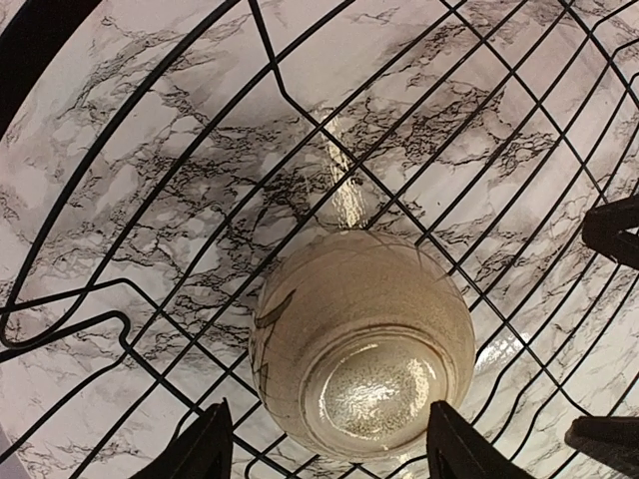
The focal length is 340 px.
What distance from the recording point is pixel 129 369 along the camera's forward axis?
7.77 inches

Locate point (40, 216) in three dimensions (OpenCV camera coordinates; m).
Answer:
(-0.209, -0.022, 0.185)

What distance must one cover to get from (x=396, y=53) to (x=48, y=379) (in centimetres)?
35.7

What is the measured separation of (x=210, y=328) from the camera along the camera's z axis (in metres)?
0.197

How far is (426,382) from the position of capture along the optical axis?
0.378ft

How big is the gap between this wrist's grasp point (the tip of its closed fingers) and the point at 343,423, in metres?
0.025

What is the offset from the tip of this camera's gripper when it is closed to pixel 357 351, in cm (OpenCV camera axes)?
(1.0, -1.7, 1.9)

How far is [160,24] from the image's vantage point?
177 millimetres

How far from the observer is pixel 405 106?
19.0 cm

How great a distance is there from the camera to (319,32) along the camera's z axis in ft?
0.602

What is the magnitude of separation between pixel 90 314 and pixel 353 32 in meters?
0.259

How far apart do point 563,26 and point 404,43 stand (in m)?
0.153

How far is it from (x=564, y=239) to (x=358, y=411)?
19.5 centimetres

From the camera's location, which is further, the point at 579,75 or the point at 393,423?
the point at 579,75

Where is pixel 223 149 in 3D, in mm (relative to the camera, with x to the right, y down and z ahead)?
(-61, -57, 188)

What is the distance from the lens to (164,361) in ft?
0.648

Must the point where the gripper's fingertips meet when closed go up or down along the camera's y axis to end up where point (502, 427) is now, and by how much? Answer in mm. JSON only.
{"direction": "down", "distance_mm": 89}

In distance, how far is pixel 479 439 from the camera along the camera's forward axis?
0.066 metres

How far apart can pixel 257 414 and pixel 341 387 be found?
121mm

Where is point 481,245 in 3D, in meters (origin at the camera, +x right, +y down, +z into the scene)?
(0.099, 0.000, 0.200)

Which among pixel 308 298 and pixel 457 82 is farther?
pixel 457 82

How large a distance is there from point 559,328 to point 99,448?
38.2 centimetres

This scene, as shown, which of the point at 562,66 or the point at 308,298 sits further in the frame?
the point at 562,66

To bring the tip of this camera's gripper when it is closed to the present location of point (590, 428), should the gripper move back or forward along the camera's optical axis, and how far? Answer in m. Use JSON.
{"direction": "back", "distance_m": 0.038}

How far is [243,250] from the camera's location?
194 millimetres
